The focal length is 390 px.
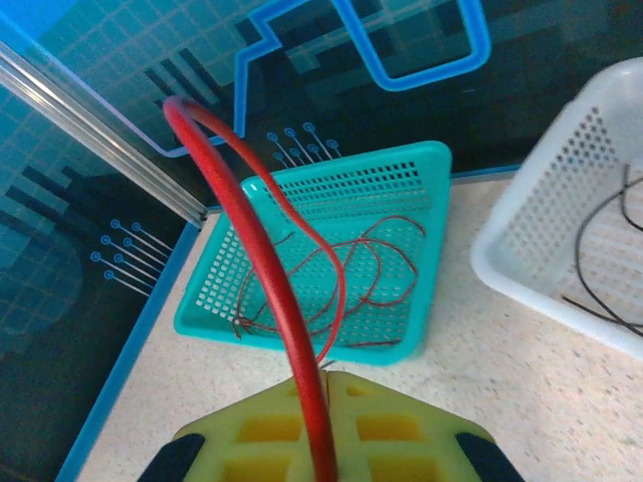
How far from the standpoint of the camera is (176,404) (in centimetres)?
59.4

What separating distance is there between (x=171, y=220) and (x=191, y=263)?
0.467 ft

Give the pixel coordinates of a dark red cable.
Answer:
[263, 261]

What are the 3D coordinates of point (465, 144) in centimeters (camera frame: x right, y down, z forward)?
(18.7, -13.2, 51.3)

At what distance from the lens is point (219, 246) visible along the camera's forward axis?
586mm

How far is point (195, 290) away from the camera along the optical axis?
0.55m

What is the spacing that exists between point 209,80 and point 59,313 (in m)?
0.48

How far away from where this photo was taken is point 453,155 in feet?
1.76

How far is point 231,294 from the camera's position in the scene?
588 mm

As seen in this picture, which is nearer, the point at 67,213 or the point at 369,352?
the point at 369,352

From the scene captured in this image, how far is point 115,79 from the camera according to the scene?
23.93 inches

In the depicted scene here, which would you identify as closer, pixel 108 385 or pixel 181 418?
pixel 181 418

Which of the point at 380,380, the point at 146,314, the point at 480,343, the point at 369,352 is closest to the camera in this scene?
the point at 369,352

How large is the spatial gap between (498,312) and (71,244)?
70.2 cm

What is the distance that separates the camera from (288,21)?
1.436 ft

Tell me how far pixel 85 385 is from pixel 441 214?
0.70 m

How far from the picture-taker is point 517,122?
46.1cm

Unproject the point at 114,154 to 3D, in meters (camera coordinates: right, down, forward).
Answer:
(-0.401, -0.175, 0.750)
